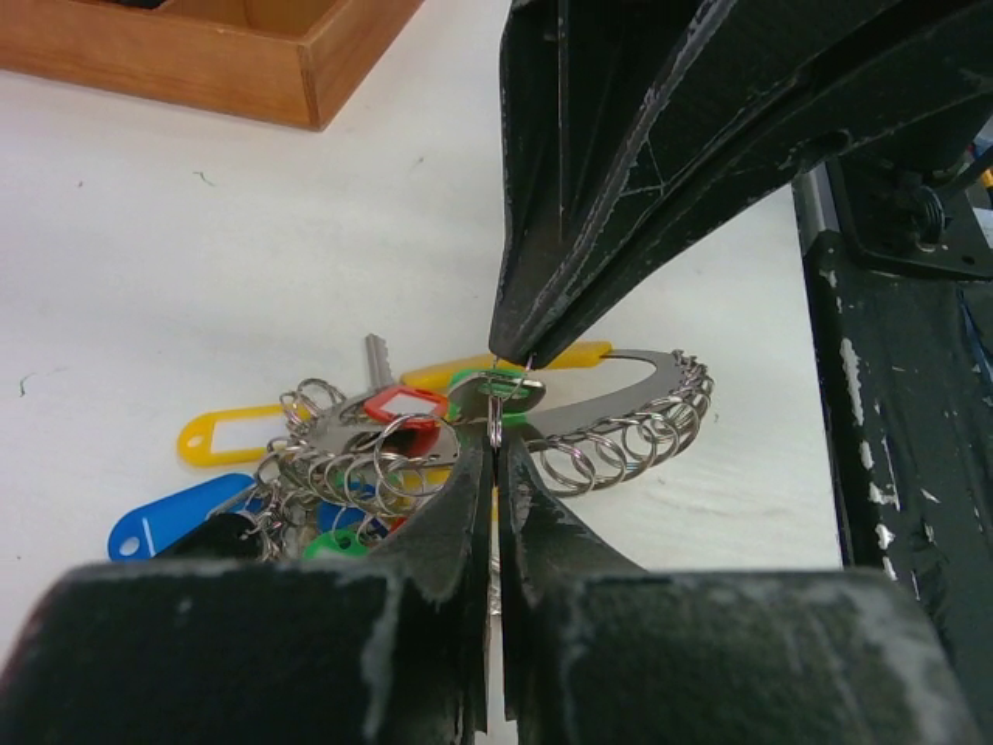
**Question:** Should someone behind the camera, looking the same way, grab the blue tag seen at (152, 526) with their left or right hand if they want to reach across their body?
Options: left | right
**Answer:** right

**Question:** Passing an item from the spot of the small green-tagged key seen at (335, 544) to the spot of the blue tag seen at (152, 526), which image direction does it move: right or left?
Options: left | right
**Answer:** left

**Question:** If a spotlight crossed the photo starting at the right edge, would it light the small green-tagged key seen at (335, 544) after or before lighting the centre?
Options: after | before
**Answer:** after

